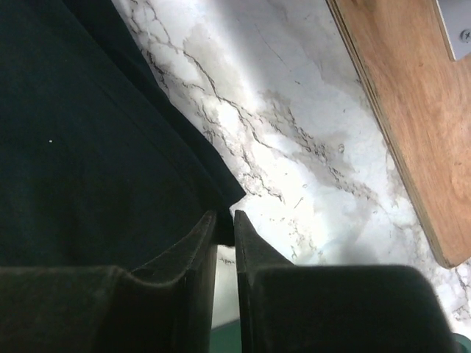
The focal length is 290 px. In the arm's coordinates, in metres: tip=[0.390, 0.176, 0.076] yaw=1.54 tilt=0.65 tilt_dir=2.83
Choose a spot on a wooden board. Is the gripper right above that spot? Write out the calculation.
Wooden board: pixel (417, 90)
Where the gripper would land: (214, 191)
Error right in the picture ≈ 0.147 m
Error up in the picture ≈ 0.065 m
Picture right, in the arm's axes = (cos(yaw), sin(yaw)) = (cos(1.54), sin(1.54)) = (0.031, 1.000)
Picture up, in the arm's axes = (-sin(yaw), cos(yaw)) = (-1.000, 0.031)
Move = error right × picture right + error up × picture up = 0.147 × (0.031, 1.000) + 0.065 × (-1.000, 0.031) = (-0.060, 0.149) m
Goal = tip + move = (0.390, 0.176) + (-0.060, 0.149) = (0.330, 0.325) m
Distance to move = √((-0.060)² + 0.149²) = 0.161 m
Lined up (within 0.02 m)? 0.161 ≥ 0.02, so no
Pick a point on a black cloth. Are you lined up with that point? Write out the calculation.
Black cloth: pixel (110, 176)
Where the gripper would land: (214, 191)
Error right in the picture ≈ -0.064 m
Error up in the picture ≈ 0.013 m
Picture right, in the arm's axes = (cos(yaw), sin(yaw)) = (cos(1.54), sin(1.54)) = (0.031, 1.000)
Picture up, in the arm's axes = (-sin(yaw), cos(yaw)) = (-1.000, 0.031)
Move = error right × picture right + error up × picture up = -0.064 × (0.031, 1.000) + 0.013 × (-1.000, 0.031) = (-0.015, -0.064) m
Goal = tip + move = (0.390, 0.176) + (-0.015, -0.064) = (0.375, 0.112) m
Distance to move = √((-0.015)² + (-0.064)²) = 0.066 m
Lined up (within 0.02 m)? 0.066 ≥ 0.02, so no
